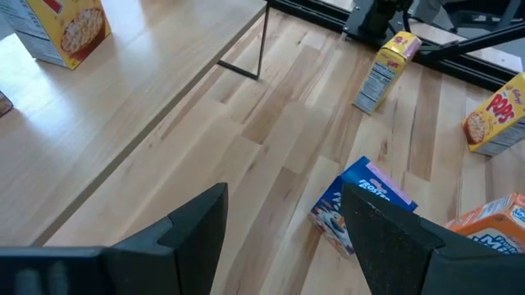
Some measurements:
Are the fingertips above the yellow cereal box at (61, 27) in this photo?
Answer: No.
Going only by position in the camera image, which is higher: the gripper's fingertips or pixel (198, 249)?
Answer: The gripper's fingertips.
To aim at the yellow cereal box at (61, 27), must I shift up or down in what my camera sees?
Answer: up
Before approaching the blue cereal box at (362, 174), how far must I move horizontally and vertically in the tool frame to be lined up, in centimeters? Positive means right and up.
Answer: (8.8, -6.0)
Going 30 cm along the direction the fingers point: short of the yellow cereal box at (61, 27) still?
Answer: No.
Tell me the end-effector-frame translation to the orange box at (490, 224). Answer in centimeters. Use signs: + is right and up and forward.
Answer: (23.3, -11.7, 14.3)
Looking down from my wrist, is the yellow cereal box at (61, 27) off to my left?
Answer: Yes.
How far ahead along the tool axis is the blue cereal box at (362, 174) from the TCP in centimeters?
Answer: 14.7
